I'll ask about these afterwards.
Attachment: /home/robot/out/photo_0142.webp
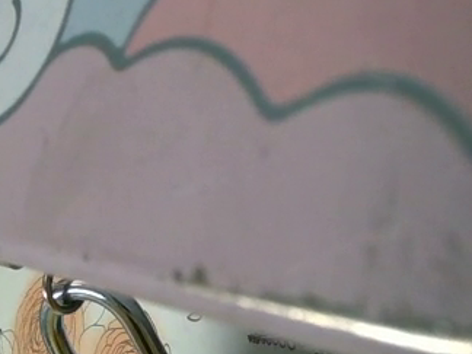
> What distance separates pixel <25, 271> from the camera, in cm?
18.4 cm
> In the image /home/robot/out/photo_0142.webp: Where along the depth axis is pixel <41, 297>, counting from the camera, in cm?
17.4 cm
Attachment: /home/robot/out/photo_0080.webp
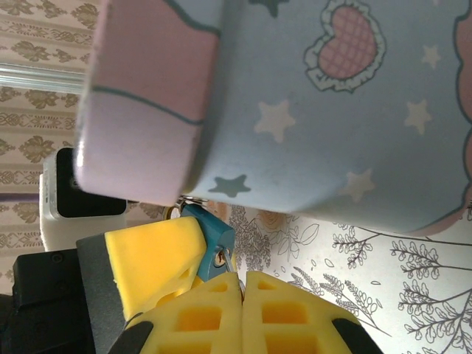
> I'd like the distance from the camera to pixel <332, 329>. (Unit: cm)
6.0 cm
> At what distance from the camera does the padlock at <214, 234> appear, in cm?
10.6 cm
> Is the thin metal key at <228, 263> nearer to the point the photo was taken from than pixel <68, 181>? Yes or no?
yes
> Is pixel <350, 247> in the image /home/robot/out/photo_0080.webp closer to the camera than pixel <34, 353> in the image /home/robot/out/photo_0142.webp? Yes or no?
yes
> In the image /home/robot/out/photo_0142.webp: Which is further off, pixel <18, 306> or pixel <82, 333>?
pixel <18, 306>
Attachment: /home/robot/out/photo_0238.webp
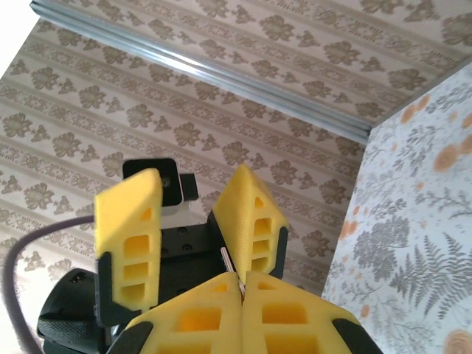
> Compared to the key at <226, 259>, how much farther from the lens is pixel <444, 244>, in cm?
15.5 cm
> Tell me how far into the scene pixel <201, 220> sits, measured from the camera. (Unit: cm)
71.4 cm
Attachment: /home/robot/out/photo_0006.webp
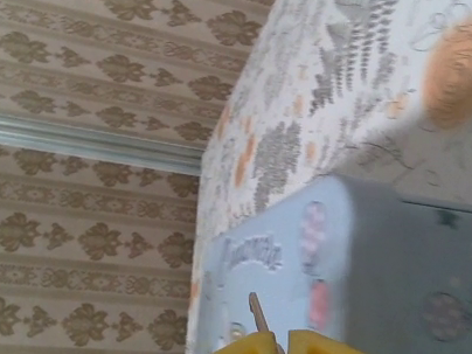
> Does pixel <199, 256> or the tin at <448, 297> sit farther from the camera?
pixel <199, 256>
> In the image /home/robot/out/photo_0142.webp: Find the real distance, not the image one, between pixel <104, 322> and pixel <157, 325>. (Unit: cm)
2.2 cm
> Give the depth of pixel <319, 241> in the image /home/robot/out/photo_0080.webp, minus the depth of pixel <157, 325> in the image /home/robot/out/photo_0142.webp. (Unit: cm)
2.1 cm
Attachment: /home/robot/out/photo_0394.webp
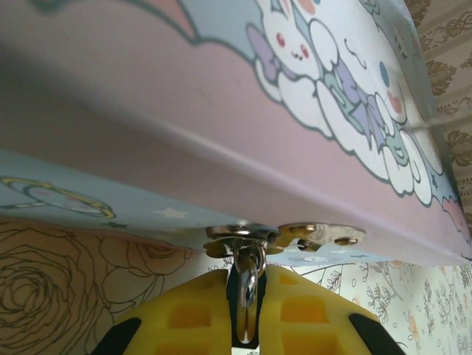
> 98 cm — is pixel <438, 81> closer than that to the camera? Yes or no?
yes
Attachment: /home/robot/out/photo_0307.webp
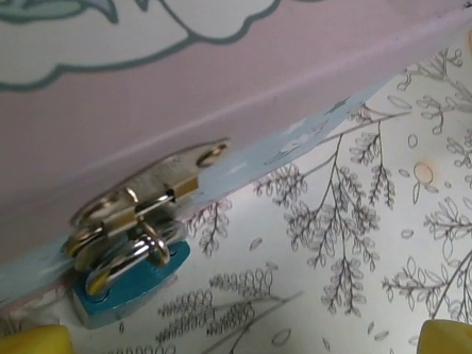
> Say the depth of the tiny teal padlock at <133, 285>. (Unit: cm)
9.2 cm
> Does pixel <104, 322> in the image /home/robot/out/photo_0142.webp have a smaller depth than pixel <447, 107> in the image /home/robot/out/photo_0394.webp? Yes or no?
yes
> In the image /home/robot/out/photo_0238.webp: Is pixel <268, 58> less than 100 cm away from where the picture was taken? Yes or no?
yes
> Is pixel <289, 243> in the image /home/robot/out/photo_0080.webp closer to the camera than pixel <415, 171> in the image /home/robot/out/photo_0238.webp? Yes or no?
yes
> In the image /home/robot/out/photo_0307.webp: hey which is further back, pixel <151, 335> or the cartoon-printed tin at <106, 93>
pixel <151, 335>
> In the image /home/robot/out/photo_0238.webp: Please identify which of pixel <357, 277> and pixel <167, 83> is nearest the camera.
pixel <357, 277>
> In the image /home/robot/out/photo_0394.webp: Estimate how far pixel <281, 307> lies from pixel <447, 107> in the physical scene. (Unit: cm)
61.8 cm
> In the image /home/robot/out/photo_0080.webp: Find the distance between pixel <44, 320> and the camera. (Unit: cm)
12.8 cm
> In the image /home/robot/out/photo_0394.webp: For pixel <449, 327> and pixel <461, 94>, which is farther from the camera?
pixel <461, 94>
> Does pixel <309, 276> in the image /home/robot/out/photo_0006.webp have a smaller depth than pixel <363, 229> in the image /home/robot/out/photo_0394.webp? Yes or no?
no
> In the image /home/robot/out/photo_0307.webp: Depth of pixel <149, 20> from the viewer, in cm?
5.1 cm
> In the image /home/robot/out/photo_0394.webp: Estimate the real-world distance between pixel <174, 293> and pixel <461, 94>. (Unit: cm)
63.5 cm
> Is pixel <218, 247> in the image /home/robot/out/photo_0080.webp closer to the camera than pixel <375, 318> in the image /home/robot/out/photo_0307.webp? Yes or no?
yes
